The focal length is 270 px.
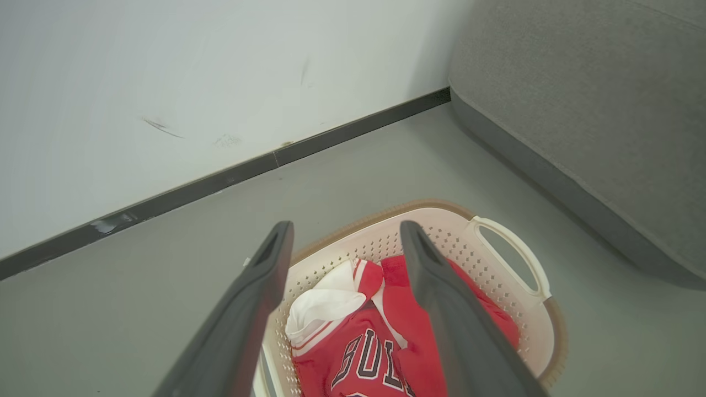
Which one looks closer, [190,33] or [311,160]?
[190,33]

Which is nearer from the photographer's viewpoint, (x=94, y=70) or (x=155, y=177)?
(x=94, y=70)

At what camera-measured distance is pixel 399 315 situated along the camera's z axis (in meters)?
0.323

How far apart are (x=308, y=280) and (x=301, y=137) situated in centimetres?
36.0

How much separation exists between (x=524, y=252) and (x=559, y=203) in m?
0.316

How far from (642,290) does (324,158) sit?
63.0 centimetres

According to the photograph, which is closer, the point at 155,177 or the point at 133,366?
the point at 133,366

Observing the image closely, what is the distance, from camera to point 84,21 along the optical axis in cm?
29.7

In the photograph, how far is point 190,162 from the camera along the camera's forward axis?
51.1 cm

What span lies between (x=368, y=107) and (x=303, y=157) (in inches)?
7.30

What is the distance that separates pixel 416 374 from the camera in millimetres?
296

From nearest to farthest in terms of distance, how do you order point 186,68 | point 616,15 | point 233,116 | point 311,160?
1. point 616,15
2. point 186,68
3. point 233,116
4. point 311,160

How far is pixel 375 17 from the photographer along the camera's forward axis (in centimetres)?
45.3

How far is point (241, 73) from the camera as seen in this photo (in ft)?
1.410

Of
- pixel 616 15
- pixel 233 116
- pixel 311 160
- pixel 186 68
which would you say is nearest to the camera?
pixel 616 15

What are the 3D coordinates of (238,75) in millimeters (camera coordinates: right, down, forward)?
(-189, -225, 430)

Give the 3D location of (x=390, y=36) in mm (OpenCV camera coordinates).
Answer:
(68, -330, 492)

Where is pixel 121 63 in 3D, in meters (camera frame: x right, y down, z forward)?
(-0.319, -0.205, 0.347)

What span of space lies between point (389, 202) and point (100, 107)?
1.600 ft

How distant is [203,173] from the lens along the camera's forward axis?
0.543 metres

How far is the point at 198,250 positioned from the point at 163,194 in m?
0.159

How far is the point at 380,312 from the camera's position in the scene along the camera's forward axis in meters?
0.343

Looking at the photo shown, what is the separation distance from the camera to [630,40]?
292 mm
